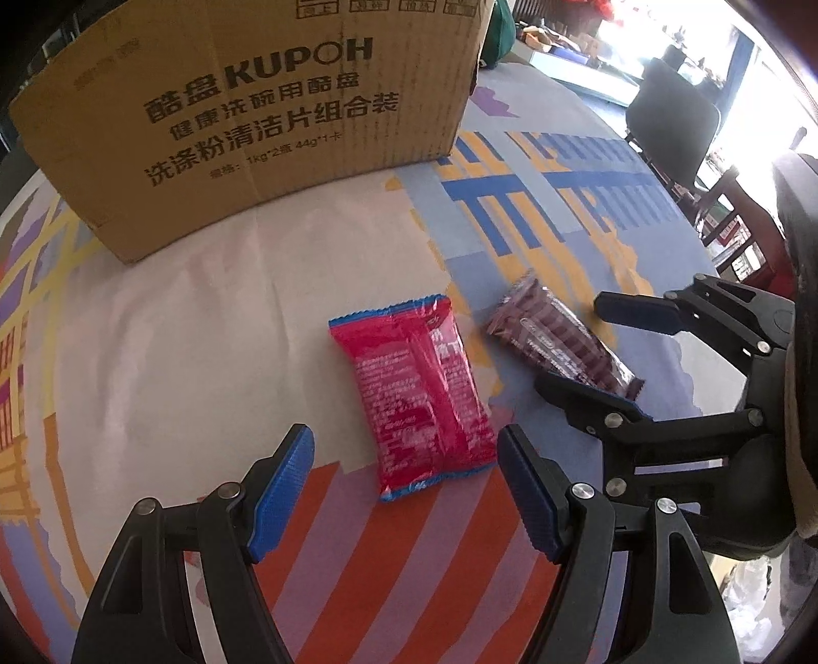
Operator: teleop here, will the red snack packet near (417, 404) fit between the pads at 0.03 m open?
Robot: No.
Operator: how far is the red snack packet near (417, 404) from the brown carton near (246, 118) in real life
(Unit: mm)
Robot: 149 mm.
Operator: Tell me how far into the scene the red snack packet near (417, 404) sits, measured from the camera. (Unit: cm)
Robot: 11.9 cm.
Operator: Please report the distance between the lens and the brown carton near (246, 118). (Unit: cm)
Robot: 10.1 cm.
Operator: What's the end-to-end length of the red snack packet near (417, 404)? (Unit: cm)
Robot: 7.8 cm.
